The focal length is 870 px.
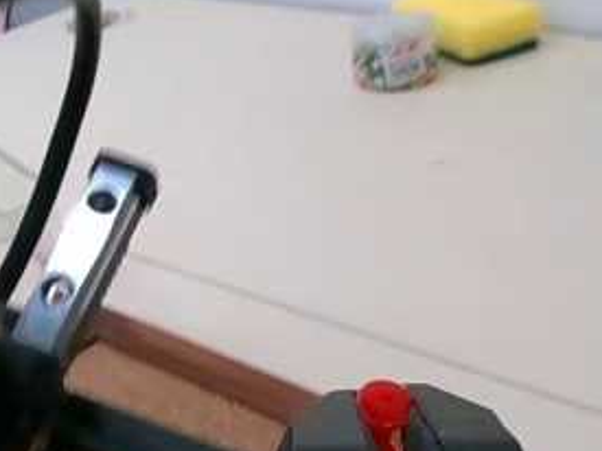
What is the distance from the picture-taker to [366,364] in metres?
0.335

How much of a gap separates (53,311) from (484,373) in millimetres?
202

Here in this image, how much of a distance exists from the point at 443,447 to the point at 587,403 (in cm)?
24.7

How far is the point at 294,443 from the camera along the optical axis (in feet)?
0.254

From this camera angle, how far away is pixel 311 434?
79 millimetres

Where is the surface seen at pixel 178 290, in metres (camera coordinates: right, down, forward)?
(-0.056, 0.030, 0.399)

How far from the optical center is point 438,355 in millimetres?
336

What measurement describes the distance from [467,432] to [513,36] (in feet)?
1.922

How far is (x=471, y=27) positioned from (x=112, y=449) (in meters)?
0.512

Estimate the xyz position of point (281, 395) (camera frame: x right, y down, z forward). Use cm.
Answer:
(-0.7, 6.0, 29.9)

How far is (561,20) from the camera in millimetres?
665

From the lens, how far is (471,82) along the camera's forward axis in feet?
1.961

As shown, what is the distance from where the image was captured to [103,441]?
156 millimetres

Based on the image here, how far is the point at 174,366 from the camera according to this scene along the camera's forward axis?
12.62 inches

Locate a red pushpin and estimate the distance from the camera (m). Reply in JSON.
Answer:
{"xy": [377, 403], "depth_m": 0.091}
